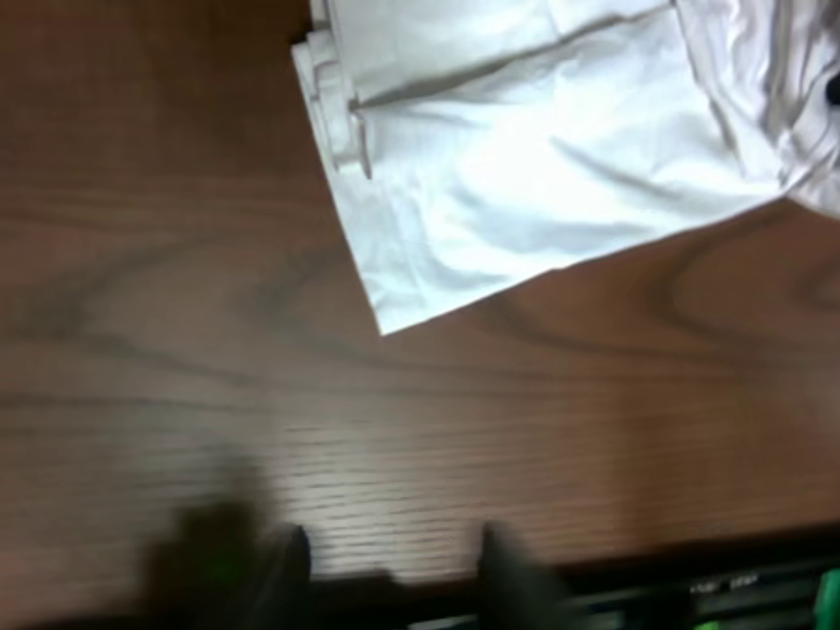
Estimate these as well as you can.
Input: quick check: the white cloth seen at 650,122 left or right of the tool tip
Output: Right.
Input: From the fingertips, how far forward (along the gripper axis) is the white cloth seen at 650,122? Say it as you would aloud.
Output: Twenty-three centimetres.
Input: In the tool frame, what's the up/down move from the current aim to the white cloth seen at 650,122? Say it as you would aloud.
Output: Up: four centimetres.
